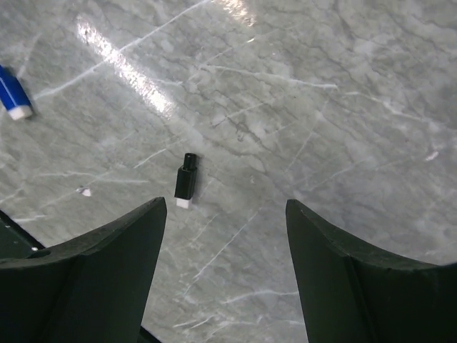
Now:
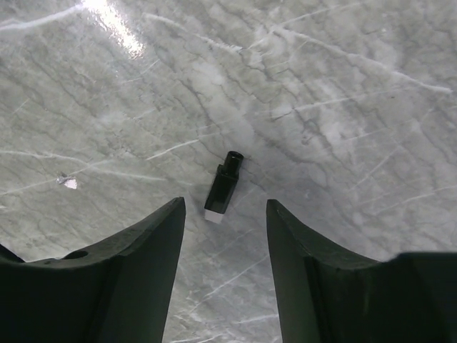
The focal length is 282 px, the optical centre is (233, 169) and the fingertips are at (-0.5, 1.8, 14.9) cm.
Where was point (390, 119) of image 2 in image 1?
[298, 113]
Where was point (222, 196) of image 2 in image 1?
[185, 186]
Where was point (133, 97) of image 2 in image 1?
[120, 125]
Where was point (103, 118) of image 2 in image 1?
[103, 142]
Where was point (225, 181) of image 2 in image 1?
[185, 174]
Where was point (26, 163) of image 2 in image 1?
[57, 181]
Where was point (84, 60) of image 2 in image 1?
[88, 106]
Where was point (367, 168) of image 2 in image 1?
[292, 153]
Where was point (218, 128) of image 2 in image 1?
[178, 138]
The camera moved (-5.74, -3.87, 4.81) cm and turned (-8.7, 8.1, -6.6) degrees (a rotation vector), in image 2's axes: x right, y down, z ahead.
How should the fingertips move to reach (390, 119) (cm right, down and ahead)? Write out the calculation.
In image 1: (298, 113)
Lens distortion: small
Corrected for the turn = (298, 113) rotated by (8.7, -8.1, 6.6) degrees = (267, 75)
Shift in x = 267 - 390 = -123 px
Pixels from centre = 267 - 233 = 34 px
Depth = (focal length * move right - pixels from centre * move ahead) / shift = (282 * (-5.74) - 34 * 4.81) / (-123) = (-1618.68 - 163.54) / (-123) = -1782.22 / (-123) = 14.5 cm
Right of the camera = (x - centre x) * depth / focal length = (390 - 233) * 14.5 / 282 = 8.1 cm
Down from the camera = (y - centre y) * depth / focal length = (119 - 169) * 14.5 / 282 = -2.6 cm
From the fingertips = (right, down, depth) - fingertips = (8.1, -2.6, 14.5) - (-0.5, 1.8, 14.9) = (8.6, -4.4, -0.4) cm
Would closing now pinch that exact spot? no
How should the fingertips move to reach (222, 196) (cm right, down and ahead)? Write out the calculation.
In image 1: (185, 186)
Lens distortion: small
Corrected for the turn = (185, 186) rotated by (8.7, -8.1, 6.6) degrees = (143, 135)
Shift in x = 143 - 222 = -79 px
Pixels from centre = 143 - 233 = -90 px
Depth = (focal length * move right - pixels from centre * move ahead) / shift = (282 * (-5.74) - (-90) * 4.81) / (-79) = (-1618.68 - (-432.9)) / (-79) = -1185.78 / (-79) = 15.0 cm
Right of the camera = (x - centre x) * depth / focal length = (222 - 233) * 15.0 / 282 = -0.6 cm
Down from the camera = (y - centre y) * depth / focal length = (196 - 169) * 15.0 / 282 = 1.4 cm
From the fingertips = (right, down, depth) - fingertips = (-0.6, 1.4, 15.0) - (-0.5, 1.8, 14.9) = (-0.1, -0.4, 0.1) cm
Would closing now pinch that exact spot? yes
